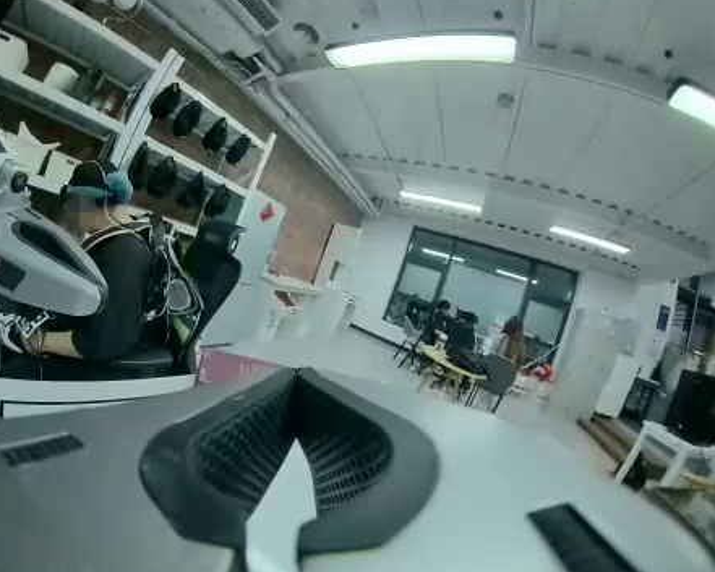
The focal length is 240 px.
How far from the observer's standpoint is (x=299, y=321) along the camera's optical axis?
3.36 m

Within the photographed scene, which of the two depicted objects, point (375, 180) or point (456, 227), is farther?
point (456, 227)

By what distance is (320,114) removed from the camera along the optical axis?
2.61 m

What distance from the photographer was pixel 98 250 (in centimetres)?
46.6

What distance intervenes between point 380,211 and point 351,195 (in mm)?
1109

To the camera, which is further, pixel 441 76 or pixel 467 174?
pixel 467 174

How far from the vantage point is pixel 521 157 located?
232.9cm

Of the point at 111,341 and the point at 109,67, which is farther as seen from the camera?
the point at 109,67

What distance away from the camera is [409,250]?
17.326 feet

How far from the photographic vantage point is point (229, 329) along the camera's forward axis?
2179mm

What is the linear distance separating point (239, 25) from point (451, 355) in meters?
3.05

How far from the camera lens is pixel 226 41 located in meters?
1.14

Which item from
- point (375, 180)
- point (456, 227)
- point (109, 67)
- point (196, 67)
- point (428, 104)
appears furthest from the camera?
point (456, 227)

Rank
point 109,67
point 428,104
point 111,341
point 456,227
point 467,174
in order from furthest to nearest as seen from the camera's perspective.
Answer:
1. point 456,227
2. point 467,174
3. point 428,104
4. point 109,67
5. point 111,341

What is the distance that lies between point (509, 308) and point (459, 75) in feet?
13.72

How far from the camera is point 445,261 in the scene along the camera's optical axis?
199.76 inches

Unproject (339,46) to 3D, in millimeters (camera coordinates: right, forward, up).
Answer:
(-35, 1147, 1545)

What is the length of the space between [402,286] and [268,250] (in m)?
3.59

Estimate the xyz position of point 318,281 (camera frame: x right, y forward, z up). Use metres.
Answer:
(-0.673, 4.245, 0.078)

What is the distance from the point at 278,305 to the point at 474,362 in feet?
6.41

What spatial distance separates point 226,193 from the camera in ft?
4.85

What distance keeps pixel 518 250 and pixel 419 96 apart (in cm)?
379.5

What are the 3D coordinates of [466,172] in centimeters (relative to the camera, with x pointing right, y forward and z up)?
(151.5, 303.6, 146.1)
